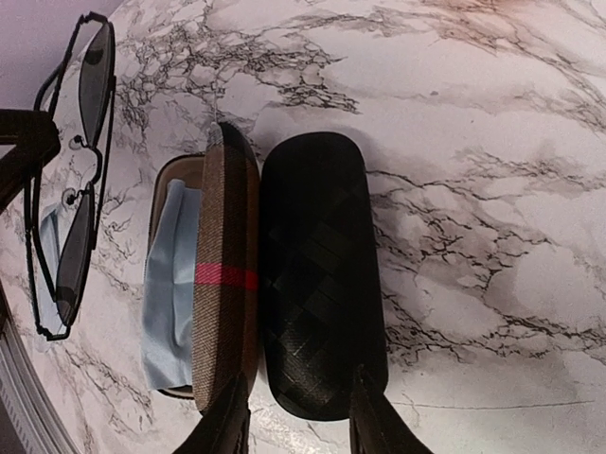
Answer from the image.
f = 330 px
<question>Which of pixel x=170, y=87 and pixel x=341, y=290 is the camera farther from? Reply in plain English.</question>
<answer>For pixel x=170, y=87 versus pixel x=341, y=290, the deeper object is pixel x=170, y=87.</answer>
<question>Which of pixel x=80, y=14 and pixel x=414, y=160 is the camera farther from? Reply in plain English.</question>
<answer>For pixel x=80, y=14 versus pixel x=414, y=160, the deeper object is pixel x=80, y=14.</answer>
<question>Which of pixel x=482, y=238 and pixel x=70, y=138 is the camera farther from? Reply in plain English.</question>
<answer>For pixel x=482, y=238 versus pixel x=70, y=138, the deeper object is pixel x=70, y=138.</answer>
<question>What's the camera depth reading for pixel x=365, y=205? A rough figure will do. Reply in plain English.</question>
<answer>Looking through the camera, pixel x=365, y=205 is about 17 cm away.</answer>
